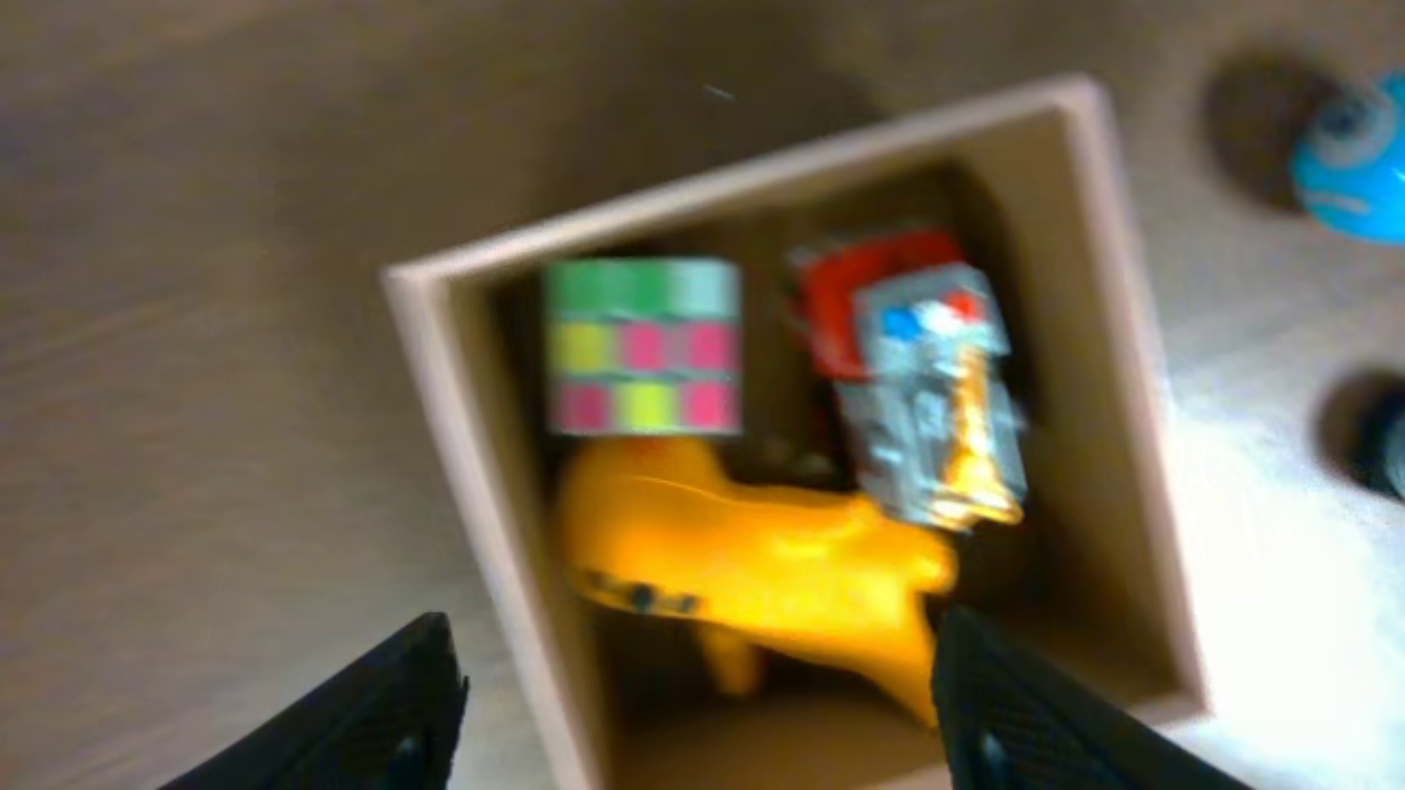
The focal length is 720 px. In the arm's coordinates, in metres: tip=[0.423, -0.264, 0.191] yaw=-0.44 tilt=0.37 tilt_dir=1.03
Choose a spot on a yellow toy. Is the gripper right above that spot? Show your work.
Yellow toy: at (797, 573)
Going straight down, the gripper lands at: (688, 458)
Offset right in the image ≈ 0.036 m
Offset up in the image ≈ -0.037 m
Image right, in the arm's axes = (cos(yaw), sin(yaw)) = (cos(-0.44), sin(-0.44)) = (0.905, -0.426)
Image up, in the arm's axes = (-sin(yaw), cos(yaw)) = (0.426, 0.905)
Move = offset right × image right + offset up × image up = 0.036 × (0.905, -0.426) + (-0.037) × (0.426, 0.905) = (0.017, -0.049) m
Target = tip + move = (0.423, -0.264) + (0.017, -0.049) = (0.440, -0.313) m
Distance to move = √(0.017² + (-0.049)²) = 0.052 m
Lined up (within 0.02 m)? 0.052 ≥ 0.02, so no
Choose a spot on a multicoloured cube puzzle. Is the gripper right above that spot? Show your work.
Multicoloured cube puzzle: at (642, 310)
Going straight down, the gripper lands at: (688, 458)
Offset right in the image ≈ -0.015 m
Offset up in the image ≈ 0.048 m
Image right, in the arm's axes = (cos(yaw), sin(yaw)) = (cos(-0.44), sin(-0.44)) = (0.905, -0.426)
Image up, in the arm's axes = (-sin(yaw), cos(yaw)) = (0.426, 0.905)
Move = offset right × image right + offset up × image up = -0.015 × (0.905, -0.426) + 0.048 × (0.426, 0.905) = (0.007, 0.050) m
Target = tip + move = (0.423, -0.264) + (0.007, 0.050) = (0.430, -0.214) m
Distance to move = √(0.007² + 0.050²) = 0.050 m
Lined up (within 0.02 m)? 0.050 ≥ 0.02, so no
